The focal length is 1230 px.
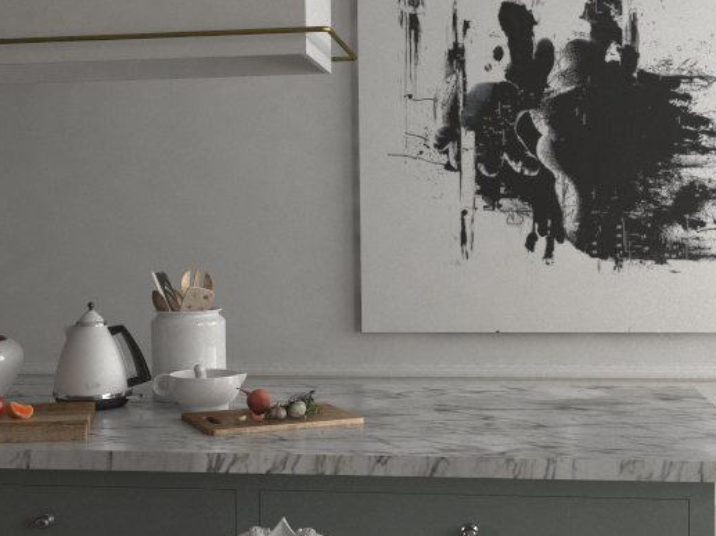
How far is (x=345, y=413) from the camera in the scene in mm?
2562

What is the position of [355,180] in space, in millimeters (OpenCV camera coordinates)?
(-10, -293, 4131)

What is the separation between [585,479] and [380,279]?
1.92 meters

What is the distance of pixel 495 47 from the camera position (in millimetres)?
4018

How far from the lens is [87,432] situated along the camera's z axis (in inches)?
93.9

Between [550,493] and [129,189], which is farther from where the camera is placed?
[129,189]

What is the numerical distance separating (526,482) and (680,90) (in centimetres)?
208

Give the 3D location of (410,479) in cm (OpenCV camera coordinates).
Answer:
(10, 39, 228)

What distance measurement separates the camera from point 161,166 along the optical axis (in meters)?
4.20

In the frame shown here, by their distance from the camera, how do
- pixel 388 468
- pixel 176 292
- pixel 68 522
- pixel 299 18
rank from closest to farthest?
pixel 388 468, pixel 68 522, pixel 299 18, pixel 176 292

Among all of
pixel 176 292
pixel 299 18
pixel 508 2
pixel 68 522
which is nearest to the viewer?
pixel 68 522

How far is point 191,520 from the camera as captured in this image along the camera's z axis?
233cm

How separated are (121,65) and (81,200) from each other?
4.41 feet

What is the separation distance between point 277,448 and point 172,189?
6.87 ft

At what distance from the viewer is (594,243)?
4.02 meters

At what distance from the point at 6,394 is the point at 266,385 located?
0.64 meters

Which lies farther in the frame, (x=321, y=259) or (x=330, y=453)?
(x=321, y=259)

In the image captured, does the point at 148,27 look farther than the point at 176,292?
No

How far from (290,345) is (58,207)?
946mm

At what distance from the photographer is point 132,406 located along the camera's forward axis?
2.74 meters

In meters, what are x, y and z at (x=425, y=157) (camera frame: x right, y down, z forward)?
(0.22, -0.36, 4.06)

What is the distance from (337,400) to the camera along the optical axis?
9.19 feet

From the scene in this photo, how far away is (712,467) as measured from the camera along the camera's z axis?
6.98 ft
